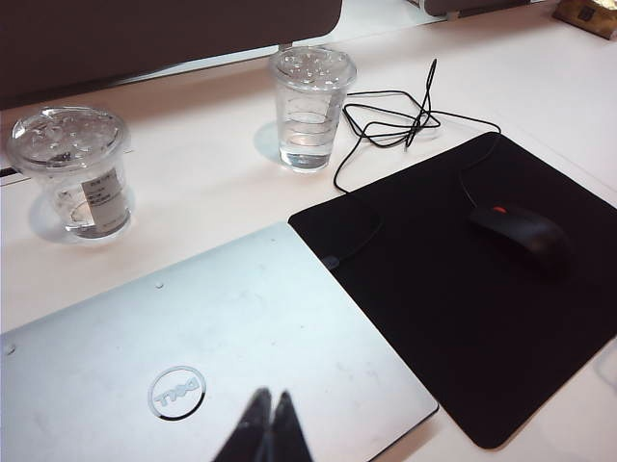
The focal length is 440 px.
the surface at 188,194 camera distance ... 496 mm
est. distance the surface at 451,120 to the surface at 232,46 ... 352 mm
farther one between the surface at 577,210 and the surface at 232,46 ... the surface at 232,46
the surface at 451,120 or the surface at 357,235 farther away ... the surface at 451,120
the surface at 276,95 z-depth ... 482 mm
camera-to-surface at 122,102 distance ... 607 mm
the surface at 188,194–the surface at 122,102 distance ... 215 mm
